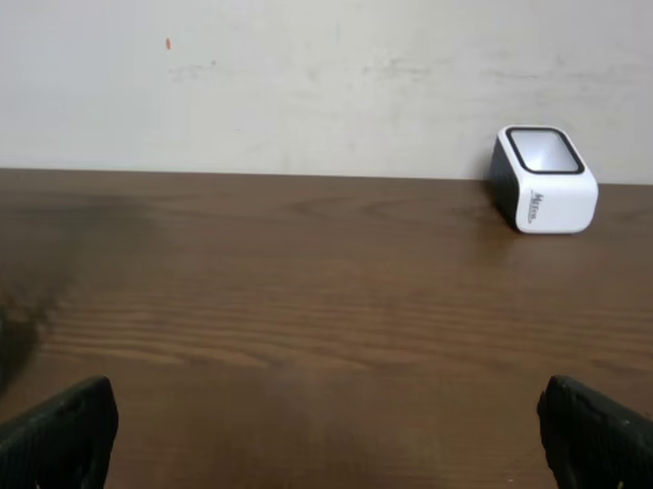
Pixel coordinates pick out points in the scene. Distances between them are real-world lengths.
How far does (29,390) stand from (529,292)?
1.341ft

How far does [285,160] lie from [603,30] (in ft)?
1.371

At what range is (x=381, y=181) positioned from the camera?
60.4cm

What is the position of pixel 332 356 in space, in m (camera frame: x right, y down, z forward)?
(0.004, 0.084, 0.332)

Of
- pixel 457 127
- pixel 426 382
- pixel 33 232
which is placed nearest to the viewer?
pixel 426 382

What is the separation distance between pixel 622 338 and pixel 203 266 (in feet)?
1.213

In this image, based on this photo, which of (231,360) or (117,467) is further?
(231,360)

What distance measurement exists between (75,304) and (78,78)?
0.339 meters

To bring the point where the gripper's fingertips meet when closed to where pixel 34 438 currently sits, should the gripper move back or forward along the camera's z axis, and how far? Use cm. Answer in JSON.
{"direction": "back", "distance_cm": 2.2}

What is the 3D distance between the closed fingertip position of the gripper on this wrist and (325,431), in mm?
203

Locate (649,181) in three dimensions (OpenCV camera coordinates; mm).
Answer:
(454, -89, 618)

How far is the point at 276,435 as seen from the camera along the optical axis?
27.5 centimetres

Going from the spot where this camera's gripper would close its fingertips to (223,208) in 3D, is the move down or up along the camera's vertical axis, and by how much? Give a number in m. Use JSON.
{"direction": "up", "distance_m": 0.077}

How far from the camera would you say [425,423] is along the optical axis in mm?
286

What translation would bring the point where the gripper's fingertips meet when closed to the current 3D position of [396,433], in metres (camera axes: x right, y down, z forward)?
(0.046, 0.086, 0.184)

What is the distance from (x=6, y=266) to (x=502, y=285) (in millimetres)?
472

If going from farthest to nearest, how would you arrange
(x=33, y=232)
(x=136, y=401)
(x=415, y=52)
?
(x=415, y=52), (x=33, y=232), (x=136, y=401)

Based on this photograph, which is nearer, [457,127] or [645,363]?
[645,363]

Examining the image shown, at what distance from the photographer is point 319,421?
285mm

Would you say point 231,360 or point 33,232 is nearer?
point 231,360

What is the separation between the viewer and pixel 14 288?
0.391m

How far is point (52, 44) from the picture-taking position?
541mm

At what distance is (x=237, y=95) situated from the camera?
562 millimetres

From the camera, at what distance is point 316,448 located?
0.880ft

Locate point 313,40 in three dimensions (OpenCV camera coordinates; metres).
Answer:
(-0.016, -0.244, 0.526)

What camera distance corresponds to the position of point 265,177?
60.9cm

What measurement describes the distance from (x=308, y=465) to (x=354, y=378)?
0.238 ft
